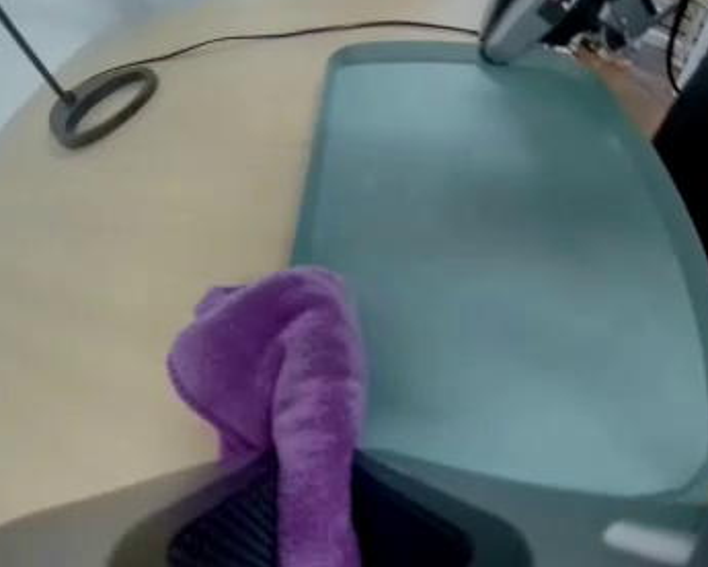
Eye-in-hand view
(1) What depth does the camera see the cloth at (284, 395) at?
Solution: Maybe 10.3 centimeters.
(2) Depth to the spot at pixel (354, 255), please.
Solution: Estimated at 15.8 centimeters.
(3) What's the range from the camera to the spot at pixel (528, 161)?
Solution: It's 18.4 centimeters away.
